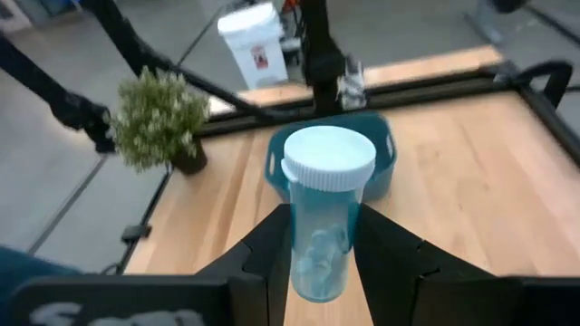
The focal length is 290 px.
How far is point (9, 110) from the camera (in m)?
3.631
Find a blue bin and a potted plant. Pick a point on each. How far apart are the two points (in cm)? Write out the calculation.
Blue bin: at (367, 122), depth ~ 50.8 cm
Potted plant: at (159, 118), depth ~ 49.8 cm
Gap in the image plane ~ 35.6 cm
Depth gap = 50.8 - 49.8 = 1.0 cm
Straight-line distance = sqrt(gap in the image plane**2 + depth gap**2) = sqrt(35.6**2 + 1.0**2) = 35.6 cm
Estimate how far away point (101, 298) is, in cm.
3.5
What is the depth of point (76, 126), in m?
0.708
